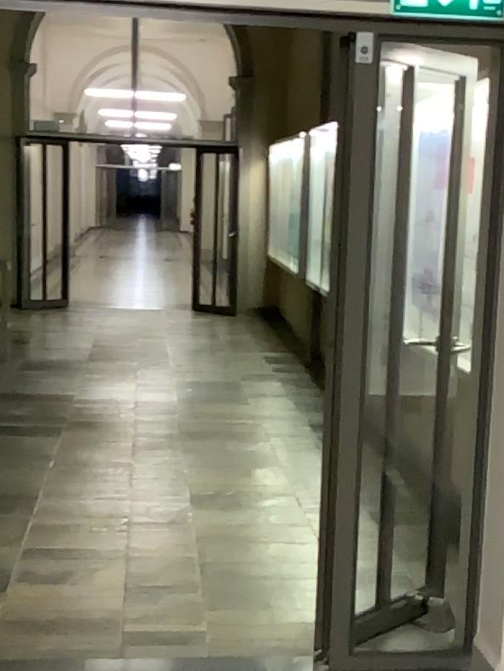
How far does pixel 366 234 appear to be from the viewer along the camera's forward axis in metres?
4.35

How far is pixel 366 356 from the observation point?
172 inches

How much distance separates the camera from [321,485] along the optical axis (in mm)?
4529

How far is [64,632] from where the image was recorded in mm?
4782

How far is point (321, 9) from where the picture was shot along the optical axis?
427cm
